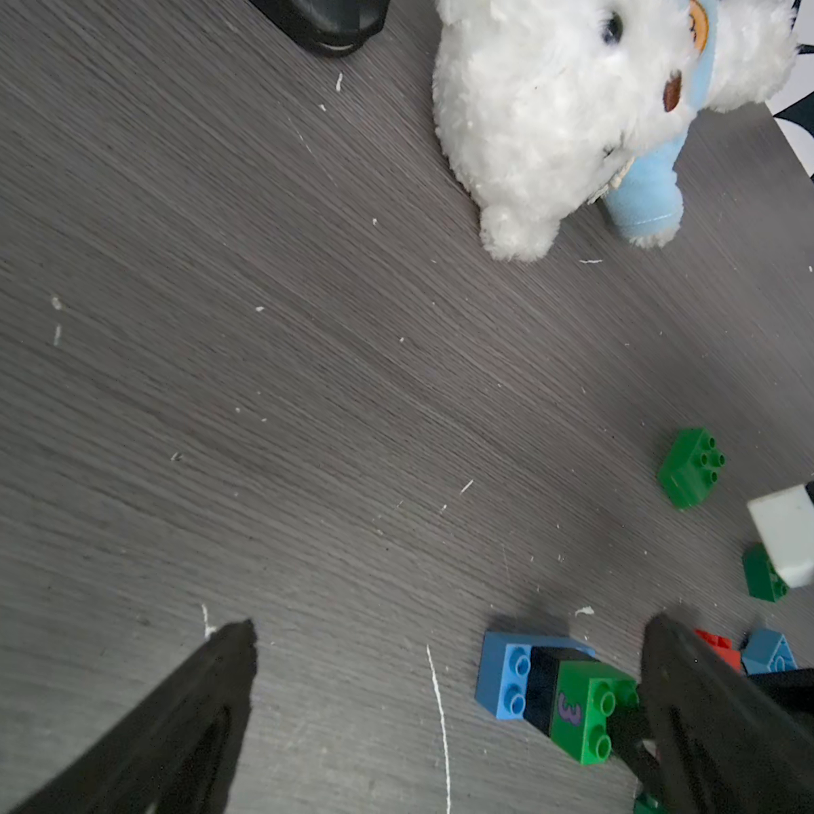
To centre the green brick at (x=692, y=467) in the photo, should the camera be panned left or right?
right

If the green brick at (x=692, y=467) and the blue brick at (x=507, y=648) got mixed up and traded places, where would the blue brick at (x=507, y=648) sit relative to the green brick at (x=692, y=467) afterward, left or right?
right

